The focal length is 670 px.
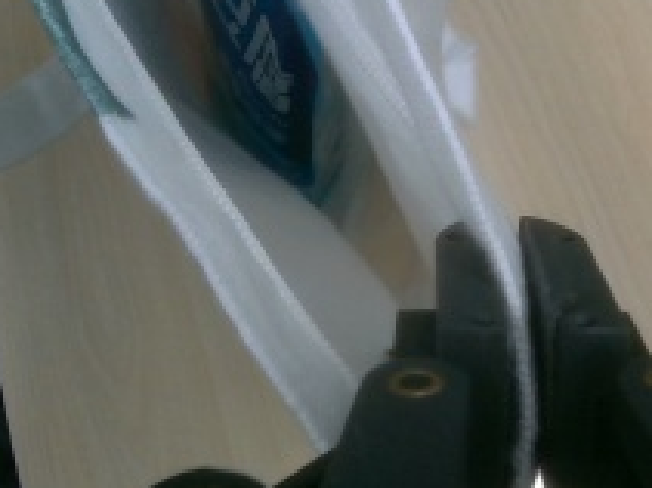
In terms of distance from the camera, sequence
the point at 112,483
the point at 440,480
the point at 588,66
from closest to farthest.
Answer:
the point at 440,480 < the point at 112,483 < the point at 588,66

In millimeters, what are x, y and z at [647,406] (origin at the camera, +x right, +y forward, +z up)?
(32, 63, -16)

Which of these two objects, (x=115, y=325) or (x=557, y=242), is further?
(x=115, y=325)

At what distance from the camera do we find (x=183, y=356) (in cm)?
41.6

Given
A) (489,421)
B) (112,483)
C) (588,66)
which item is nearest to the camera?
(489,421)

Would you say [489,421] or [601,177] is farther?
[601,177]

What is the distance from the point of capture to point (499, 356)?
78mm

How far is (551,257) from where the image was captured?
0.091 m

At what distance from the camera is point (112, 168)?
0.442 metres

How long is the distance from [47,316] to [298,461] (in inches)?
6.66

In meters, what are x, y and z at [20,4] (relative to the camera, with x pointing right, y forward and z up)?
(-0.196, 0.472, 0.157)

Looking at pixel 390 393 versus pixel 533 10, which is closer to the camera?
pixel 390 393

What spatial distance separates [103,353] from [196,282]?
6.5cm

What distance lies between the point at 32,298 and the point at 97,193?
72mm

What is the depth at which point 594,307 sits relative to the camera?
0.255ft

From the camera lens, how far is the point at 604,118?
444 mm

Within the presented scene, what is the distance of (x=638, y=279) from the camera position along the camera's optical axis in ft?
1.368

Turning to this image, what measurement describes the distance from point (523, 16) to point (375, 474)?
1.530ft

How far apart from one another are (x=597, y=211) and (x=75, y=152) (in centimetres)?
33.7

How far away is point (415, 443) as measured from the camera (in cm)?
6.2

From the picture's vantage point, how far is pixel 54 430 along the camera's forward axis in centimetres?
40.8

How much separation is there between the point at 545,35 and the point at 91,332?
0.357m

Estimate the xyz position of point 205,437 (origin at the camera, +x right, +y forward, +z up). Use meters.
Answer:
(-0.067, 0.404, -0.111)
